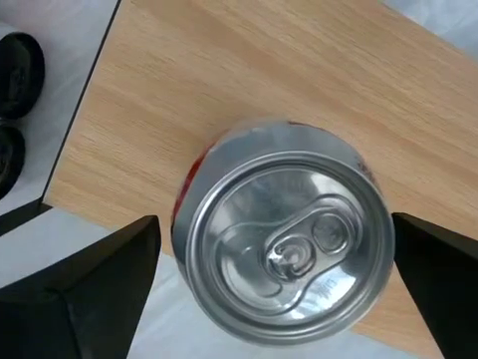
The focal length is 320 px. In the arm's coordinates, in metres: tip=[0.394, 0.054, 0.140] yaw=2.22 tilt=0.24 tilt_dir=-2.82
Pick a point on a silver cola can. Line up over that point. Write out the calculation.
Silver cola can: pixel (283, 230)
Going straight down, the gripper lands at: (273, 235)
Offset right in the picture ≈ 0.000 m
Offset up in the picture ≈ 0.008 m
Picture right, in the arm's axes = (cos(yaw), sin(yaw)) = (cos(2.22), sin(2.22)) = (-0.605, 0.797)
Picture up, in the arm's axes = (-sin(yaw), cos(yaw)) = (-0.797, -0.605)
Move = offset right · picture right + offset up · picture up = 0.000 · (-0.605, 0.797) + 0.008 · (-0.797, -0.605) = (-0.006, -0.005) m
New position = tip + move = (0.394, 0.054) + (-0.006, -0.005) = (0.388, 0.049) m
Length of the move = √((-0.006)² + (-0.005)²) = 0.008 m
Lined up already (within 0.02 m)? 0.008 < 0.02, so yes
